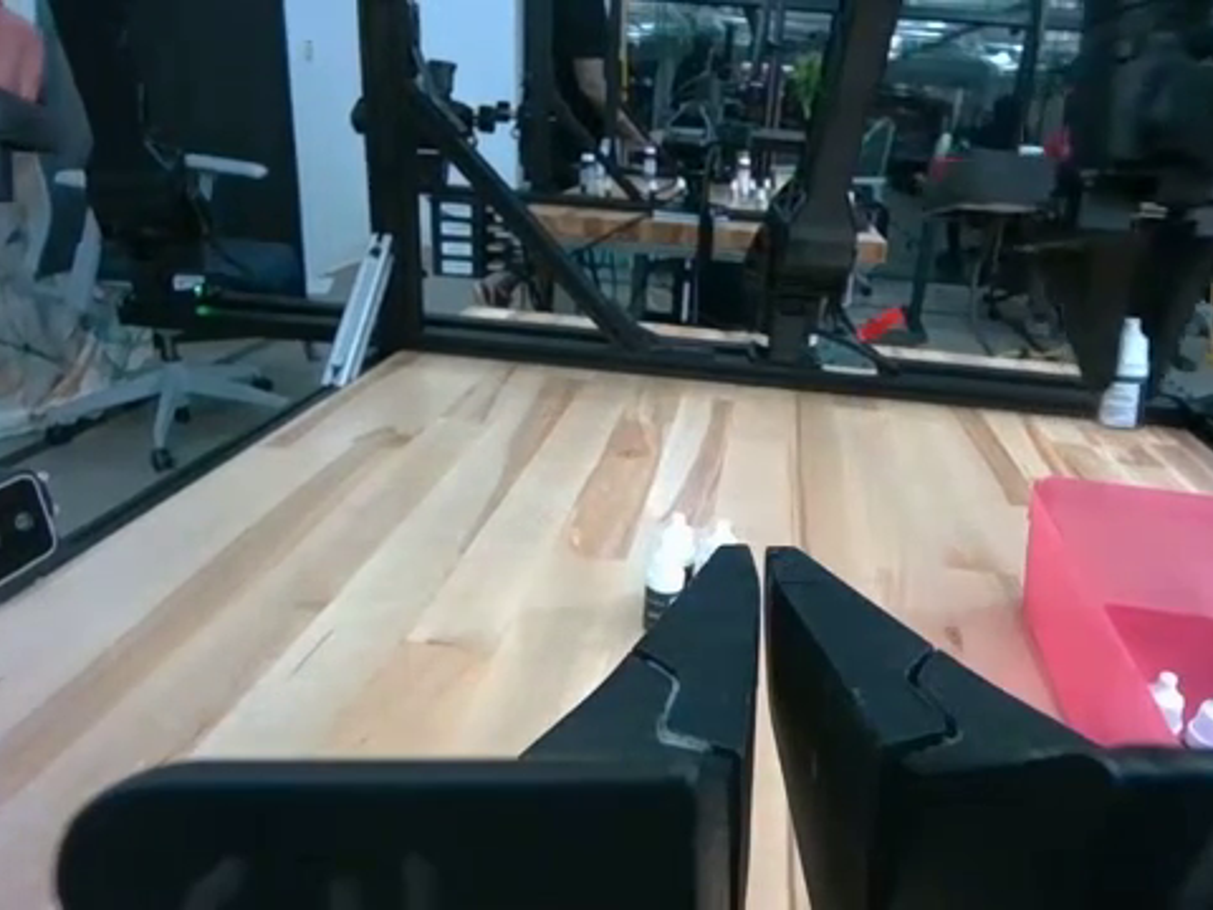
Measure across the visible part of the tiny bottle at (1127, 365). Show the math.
Real size: about 4.8 cm
Opposite edges: (1117, 428), (1136, 318)
Size in the image = sqrt((1136 - 1117)^2 + (428 - 318)^2) = 112 px
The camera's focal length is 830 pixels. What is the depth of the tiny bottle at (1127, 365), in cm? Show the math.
Depth = focal length * real size / size in the image = 830 * 4.8 / 112 = 35.6 cm
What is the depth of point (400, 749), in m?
0.313
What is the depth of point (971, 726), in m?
0.063
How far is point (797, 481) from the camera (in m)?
0.569
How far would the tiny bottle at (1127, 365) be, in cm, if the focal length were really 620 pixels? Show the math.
Depth = focal length * real size / size in the image = 620 * 4.8 / 112 = 26.6 cm
